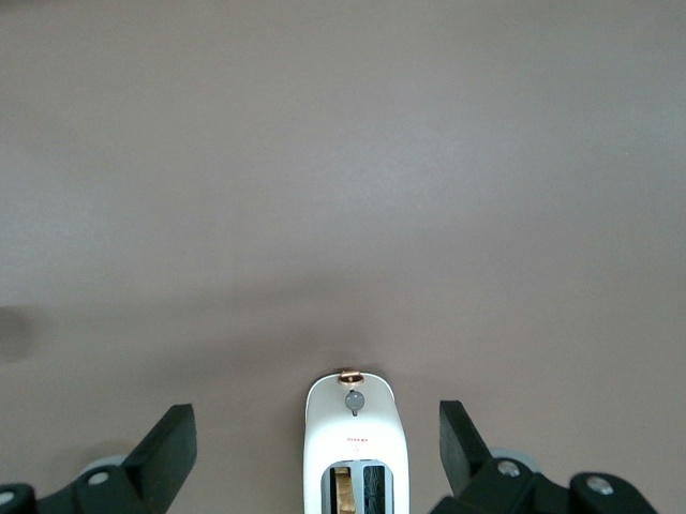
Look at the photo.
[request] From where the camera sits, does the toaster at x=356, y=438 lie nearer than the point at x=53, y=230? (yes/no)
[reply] yes
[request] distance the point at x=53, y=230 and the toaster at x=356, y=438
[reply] 54.1 cm
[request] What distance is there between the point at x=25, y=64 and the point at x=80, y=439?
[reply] 57.9 cm
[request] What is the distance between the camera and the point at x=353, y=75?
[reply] 60.9 cm
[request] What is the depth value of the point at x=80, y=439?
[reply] 66.1 cm
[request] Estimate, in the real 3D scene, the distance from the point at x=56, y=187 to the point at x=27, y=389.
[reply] 32.2 cm
